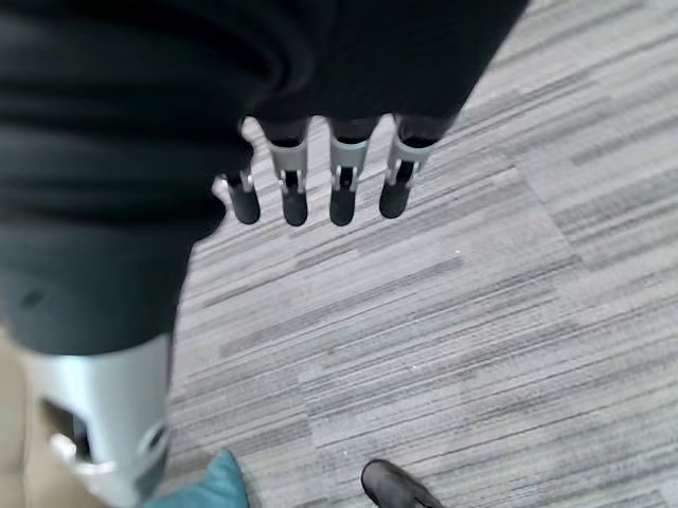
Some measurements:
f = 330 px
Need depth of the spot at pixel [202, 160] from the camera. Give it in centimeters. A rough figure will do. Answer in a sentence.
The scene depth at the spot at pixel [202, 160] is 6 cm.
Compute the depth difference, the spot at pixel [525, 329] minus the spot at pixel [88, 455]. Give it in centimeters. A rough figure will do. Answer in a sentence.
Depth-wise, the spot at pixel [525, 329] exceeds the spot at pixel [88, 455] by 45 cm.
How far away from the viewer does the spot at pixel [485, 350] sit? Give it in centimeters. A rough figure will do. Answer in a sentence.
Looking through the camera, the spot at pixel [485, 350] is about 52 cm away.
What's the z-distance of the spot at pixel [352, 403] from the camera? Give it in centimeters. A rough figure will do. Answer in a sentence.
The spot at pixel [352, 403] is at a depth of 56 cm.
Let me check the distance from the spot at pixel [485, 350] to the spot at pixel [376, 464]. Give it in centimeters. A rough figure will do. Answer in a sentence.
The spot at pixel [485, 350] and the spot at pixel [376, 464] sit about 25 cm from each other.
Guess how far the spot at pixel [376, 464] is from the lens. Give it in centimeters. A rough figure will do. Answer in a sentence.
The spot at pixel [376, 464] is at a depth of 52 cm.
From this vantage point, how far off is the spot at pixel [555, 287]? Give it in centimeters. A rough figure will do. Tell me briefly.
The spot at pixel [555, 287] sits 52 cm from the camera.
